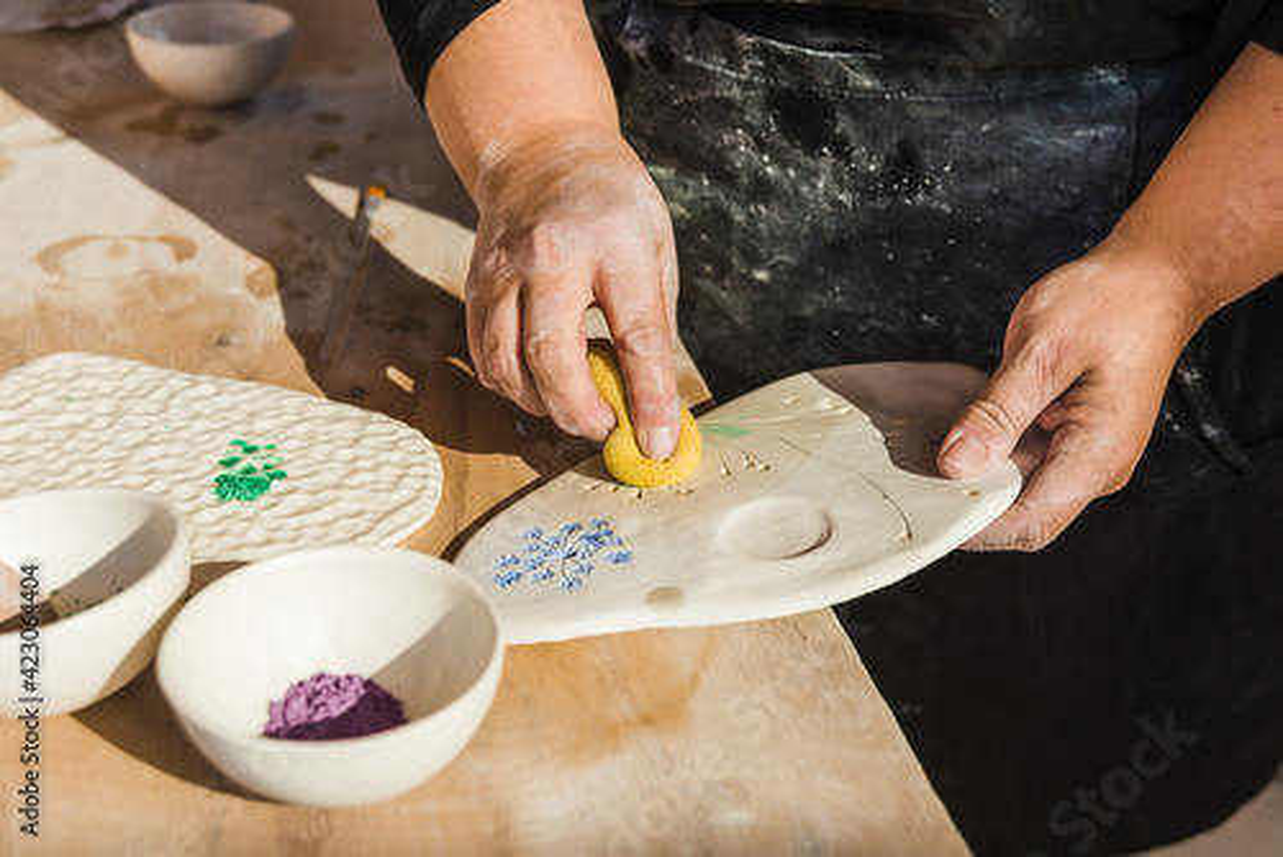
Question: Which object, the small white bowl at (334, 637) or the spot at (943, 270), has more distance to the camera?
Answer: The spot at (943, 270).

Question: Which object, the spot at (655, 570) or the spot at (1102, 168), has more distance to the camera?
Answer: The spot at (1102, 168).

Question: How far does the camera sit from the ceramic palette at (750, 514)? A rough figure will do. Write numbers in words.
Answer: Seventy-six centimetres.

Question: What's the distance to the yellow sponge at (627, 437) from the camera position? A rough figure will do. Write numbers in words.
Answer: Seventy-eight centimetres.

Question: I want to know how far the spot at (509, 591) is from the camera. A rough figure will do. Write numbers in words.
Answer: Seventy-two centimetres.

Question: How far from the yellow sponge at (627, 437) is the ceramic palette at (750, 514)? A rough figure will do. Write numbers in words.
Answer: Six centimetres.

